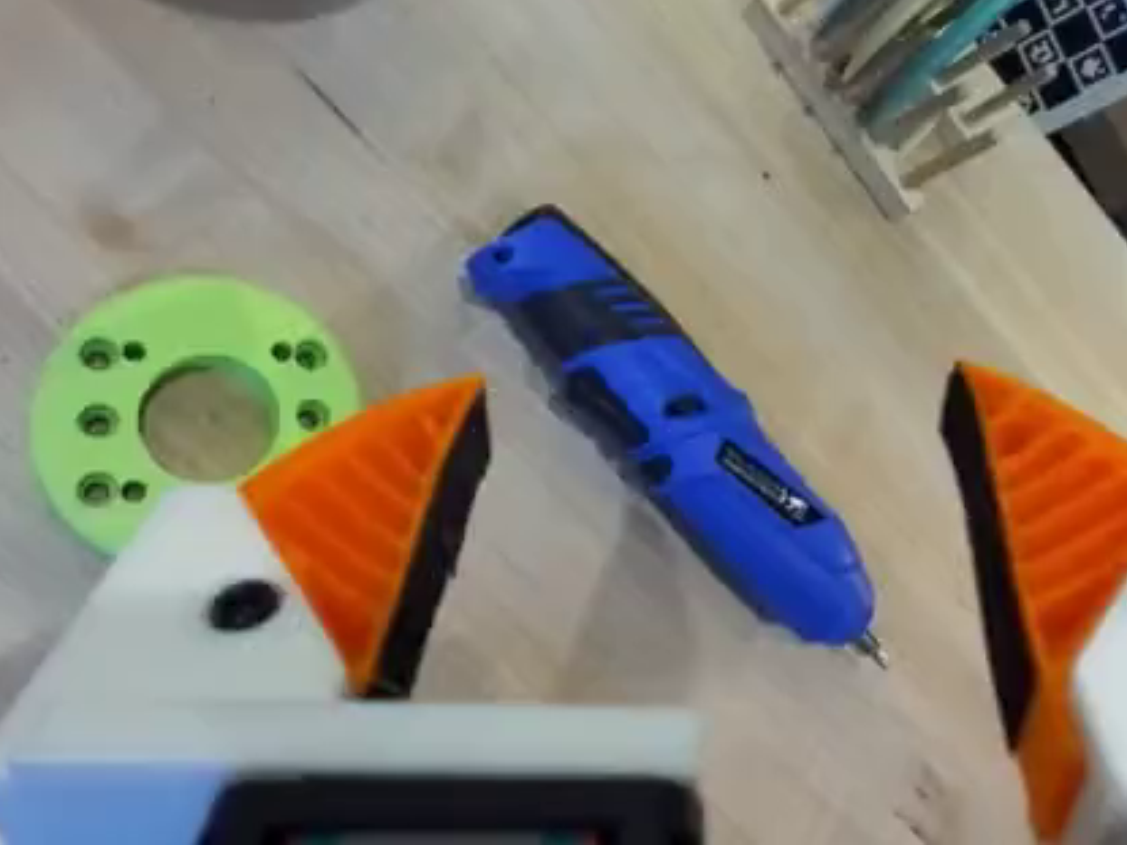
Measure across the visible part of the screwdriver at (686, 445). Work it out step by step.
Physical size: about 5.2 cm
Opposite edges: (639, 490), (742, 394)
Size in pixels = sqrt((742 - 639)^2 + (490 - 394)^2) = 141 px
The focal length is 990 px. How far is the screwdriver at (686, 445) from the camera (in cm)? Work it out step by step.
Distance from the camera = focal length * physical size / size in pixels = 990 * 5.2 / 141 = 36.5 cm
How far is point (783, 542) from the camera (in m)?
0.364
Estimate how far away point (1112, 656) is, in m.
0.112
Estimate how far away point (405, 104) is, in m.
0.370
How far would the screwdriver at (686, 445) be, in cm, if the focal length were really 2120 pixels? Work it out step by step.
Distance from the camera = focal length * physical size / size in pixels = 2120 * 5.2 / 141 = 78.2 cm
